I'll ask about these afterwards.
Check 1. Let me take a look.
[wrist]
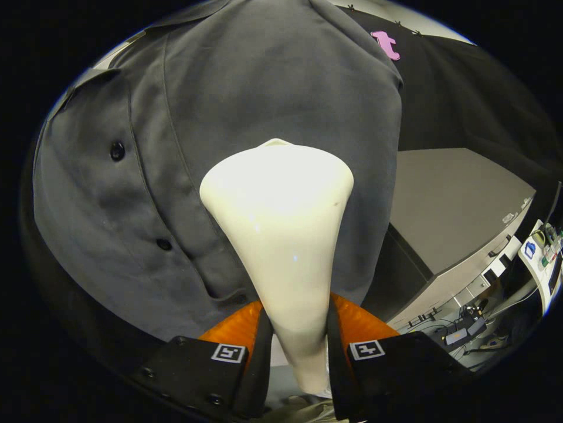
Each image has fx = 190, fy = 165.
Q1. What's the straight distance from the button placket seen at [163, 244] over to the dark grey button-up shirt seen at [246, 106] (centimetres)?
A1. It comes to 14.4 centimeters.

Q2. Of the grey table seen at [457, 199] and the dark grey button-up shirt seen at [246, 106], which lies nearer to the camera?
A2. Should be the dark grey button-up shirt.

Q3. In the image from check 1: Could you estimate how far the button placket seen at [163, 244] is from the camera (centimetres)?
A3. Roughly 14.8 centimeters from the viewpoint.

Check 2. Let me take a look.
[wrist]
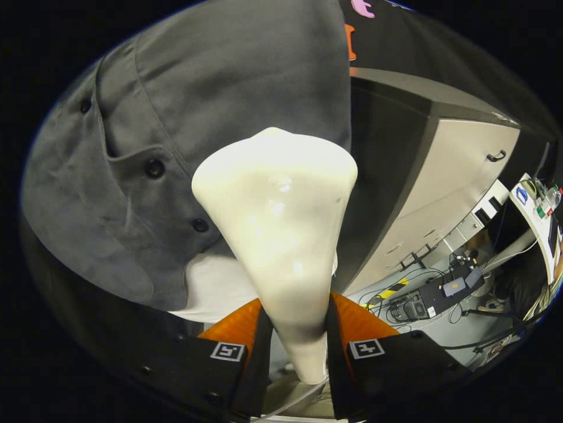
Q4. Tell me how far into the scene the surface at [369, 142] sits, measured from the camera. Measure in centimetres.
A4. That's 17.5 centimeters.

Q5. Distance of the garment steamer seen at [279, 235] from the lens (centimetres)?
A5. About 11.4 centimeters from the camera.

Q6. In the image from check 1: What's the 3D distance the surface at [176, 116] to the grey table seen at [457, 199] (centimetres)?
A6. I get 38.4 centimeters.

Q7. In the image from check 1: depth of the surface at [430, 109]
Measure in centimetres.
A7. About 75.2 centimeters.

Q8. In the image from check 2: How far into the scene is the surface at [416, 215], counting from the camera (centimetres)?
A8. Estimated at 23.8 centimeters.

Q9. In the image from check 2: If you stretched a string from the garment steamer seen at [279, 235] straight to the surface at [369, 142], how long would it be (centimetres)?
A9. I'd say 15.0 centimeters.

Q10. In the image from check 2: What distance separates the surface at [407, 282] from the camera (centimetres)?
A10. Approximately 103.9 centimeters.

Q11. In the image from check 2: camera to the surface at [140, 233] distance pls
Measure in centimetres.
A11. 14.9 centimeters from the camera.

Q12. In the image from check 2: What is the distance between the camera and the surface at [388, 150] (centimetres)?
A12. Maybe 15.6 centimeters.

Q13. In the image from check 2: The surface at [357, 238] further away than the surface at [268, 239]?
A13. Yes.

